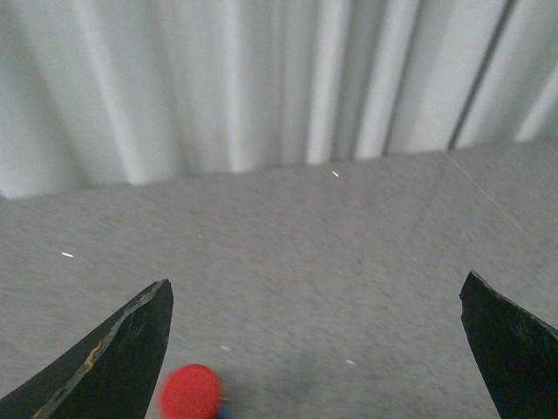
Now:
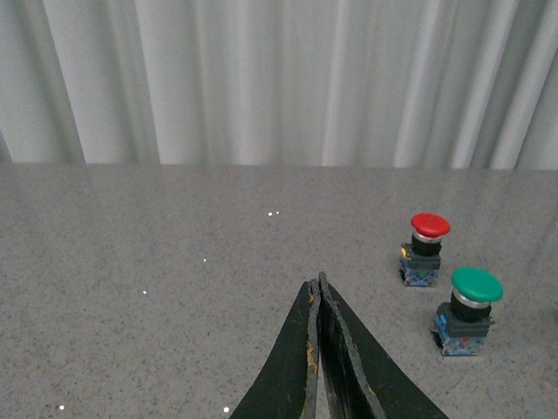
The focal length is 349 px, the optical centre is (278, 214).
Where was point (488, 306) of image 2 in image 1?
out of view
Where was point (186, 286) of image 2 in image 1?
out of view
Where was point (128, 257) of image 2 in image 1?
out of view
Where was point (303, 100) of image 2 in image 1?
[65, 95]
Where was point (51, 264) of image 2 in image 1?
out of view
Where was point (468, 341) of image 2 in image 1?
out of view
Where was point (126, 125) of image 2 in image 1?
out of view
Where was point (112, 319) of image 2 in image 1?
out of view
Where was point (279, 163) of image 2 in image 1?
[64, 183]
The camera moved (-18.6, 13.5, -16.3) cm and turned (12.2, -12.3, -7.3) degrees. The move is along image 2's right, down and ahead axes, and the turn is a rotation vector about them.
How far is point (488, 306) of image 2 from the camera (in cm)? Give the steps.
Match in image 1: out of view, so can't triangulate
Estimated depth ≈ 27.8 cm
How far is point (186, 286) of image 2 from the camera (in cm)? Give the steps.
Match in image 1: out of view, so can't triangulate
Estimated depth ≈ 38.0 cm
